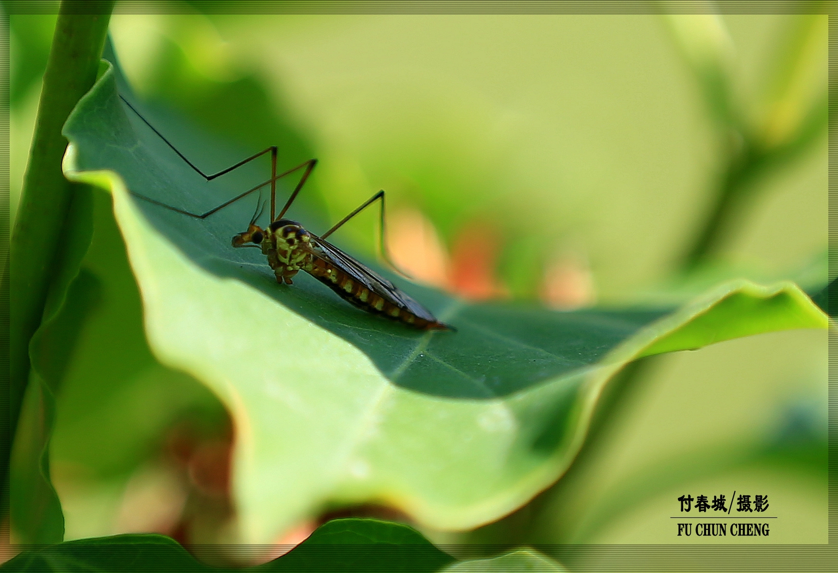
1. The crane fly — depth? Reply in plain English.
Somewhere near 2.8 in.
